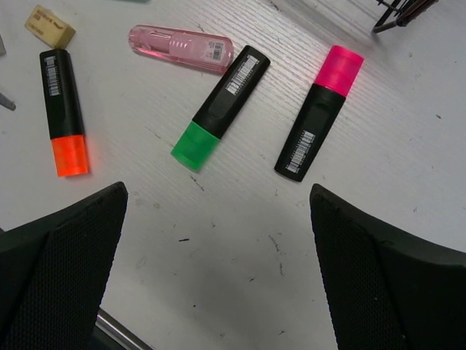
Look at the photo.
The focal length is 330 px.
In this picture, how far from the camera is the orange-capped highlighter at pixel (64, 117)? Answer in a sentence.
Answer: From where the picture was taken, the orange-capped highlighter at pixel (64, 117) is about 10.5 inches away.
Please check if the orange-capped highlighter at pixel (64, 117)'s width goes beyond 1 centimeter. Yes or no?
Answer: yes
